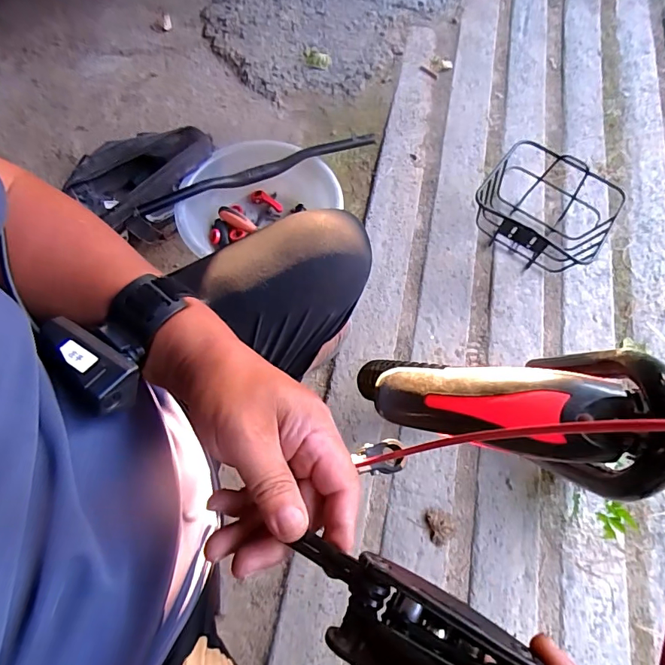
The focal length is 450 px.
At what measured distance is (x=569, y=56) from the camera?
125.5 cm

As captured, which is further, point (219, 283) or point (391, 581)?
point (219, 283)

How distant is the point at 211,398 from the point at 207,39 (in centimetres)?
141.5

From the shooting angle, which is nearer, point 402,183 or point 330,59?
point 402,183

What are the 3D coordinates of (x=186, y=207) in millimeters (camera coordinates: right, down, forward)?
(-308, -262, 928)

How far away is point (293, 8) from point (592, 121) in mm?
891

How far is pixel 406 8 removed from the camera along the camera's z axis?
4.264ft

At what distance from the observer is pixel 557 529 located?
79.9 centimetres

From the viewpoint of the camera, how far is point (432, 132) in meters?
1.164

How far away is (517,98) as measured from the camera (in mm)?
1197

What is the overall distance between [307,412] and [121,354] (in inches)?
4.87

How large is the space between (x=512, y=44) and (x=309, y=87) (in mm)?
594

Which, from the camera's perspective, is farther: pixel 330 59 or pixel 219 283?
pixel 330 59

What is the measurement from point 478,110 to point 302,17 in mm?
587

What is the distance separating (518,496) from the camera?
818mm

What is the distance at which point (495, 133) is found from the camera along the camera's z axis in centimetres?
115.4

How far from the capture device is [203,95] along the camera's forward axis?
121.4 centimetres

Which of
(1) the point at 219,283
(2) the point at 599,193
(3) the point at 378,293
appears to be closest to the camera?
(1) the point at 219,283

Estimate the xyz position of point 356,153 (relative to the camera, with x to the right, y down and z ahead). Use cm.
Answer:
(5.8, -44.7, 111.8)

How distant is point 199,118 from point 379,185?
1.661 feet

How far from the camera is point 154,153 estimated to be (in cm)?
100.5

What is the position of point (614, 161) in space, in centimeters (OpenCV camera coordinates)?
(70.4, -42.6, 113.1)

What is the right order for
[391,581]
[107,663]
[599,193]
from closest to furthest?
1. [391,581]
2. [107,663]
3. [599,193]
